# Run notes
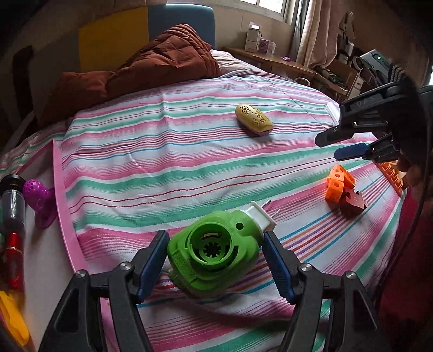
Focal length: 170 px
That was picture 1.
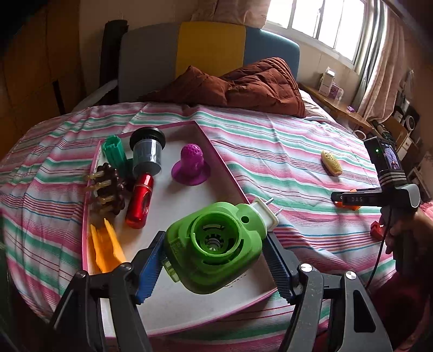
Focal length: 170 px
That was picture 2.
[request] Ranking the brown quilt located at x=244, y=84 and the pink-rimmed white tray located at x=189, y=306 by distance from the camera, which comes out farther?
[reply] The brown quilt.
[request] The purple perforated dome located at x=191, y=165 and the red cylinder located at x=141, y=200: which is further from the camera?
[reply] The purple perforated dome.
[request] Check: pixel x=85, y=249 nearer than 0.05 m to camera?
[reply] Nope.
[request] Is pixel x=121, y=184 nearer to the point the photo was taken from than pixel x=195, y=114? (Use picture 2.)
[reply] Yep.
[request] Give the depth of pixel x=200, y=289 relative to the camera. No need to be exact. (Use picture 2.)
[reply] 0.08 m.
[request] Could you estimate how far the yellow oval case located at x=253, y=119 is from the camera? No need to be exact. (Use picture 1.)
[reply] 0.23 m.
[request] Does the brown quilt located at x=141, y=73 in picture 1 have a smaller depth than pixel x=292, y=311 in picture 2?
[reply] Nope.
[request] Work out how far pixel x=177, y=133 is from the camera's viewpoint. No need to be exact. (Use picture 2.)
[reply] 0.30 m.
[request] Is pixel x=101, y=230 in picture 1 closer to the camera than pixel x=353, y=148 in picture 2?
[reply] Yep.
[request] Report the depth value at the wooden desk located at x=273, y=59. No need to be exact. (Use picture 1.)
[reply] 0.72 m.
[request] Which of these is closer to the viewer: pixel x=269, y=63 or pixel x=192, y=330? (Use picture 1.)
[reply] Pixel x=192, y=330.
